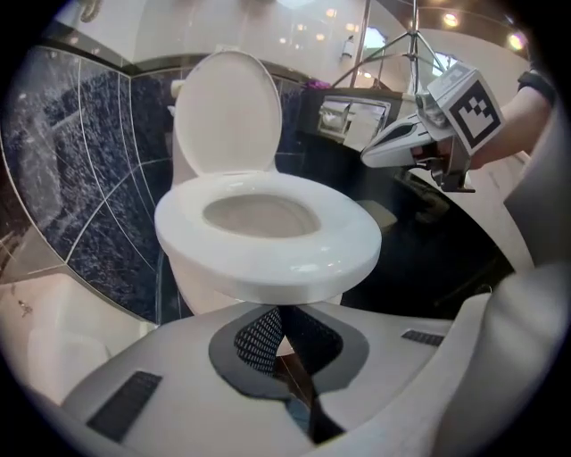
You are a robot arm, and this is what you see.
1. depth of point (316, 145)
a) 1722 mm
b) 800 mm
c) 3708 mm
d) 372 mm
b)
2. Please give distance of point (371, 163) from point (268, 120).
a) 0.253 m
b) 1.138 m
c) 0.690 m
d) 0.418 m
d)
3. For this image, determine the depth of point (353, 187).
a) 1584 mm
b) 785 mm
b)
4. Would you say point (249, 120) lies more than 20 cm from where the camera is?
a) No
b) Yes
b)
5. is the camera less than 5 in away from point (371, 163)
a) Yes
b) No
b)
